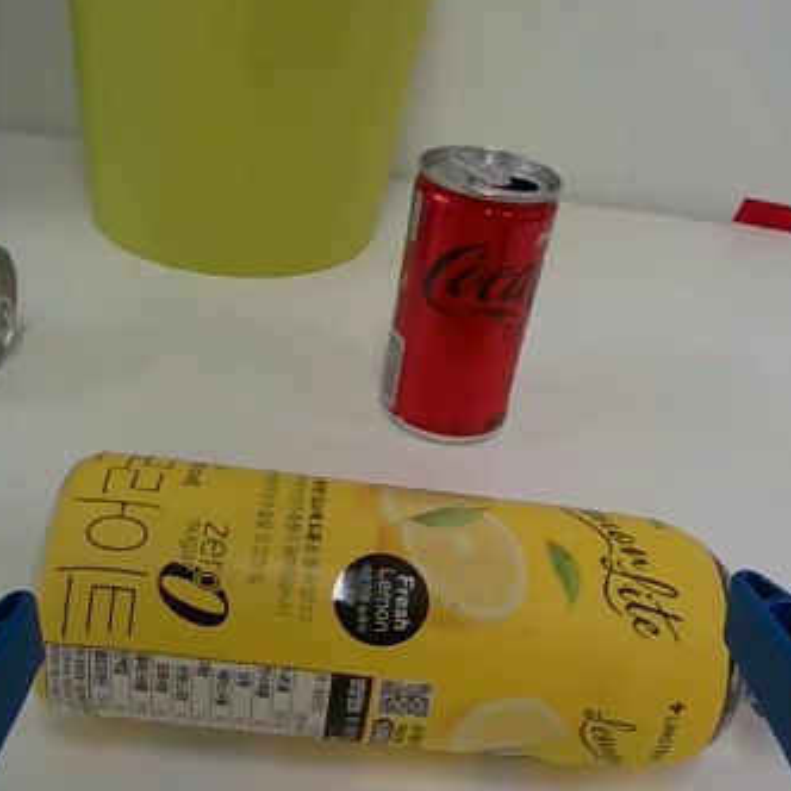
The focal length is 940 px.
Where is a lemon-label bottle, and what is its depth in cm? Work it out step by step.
Location: (391, 623)
Edge pixels: (376, 744), (404, 491)
Apparent span = sqrt((404 - 376)^2 + (744 - 491)^2) = 255 px
True span: about 6.0 cm
Distance = focal length * true span / apparent span = 940 * 6.0 / 255 = 22.1 cm
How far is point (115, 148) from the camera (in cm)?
44.6
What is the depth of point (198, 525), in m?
0.215
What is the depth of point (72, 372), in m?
0.372
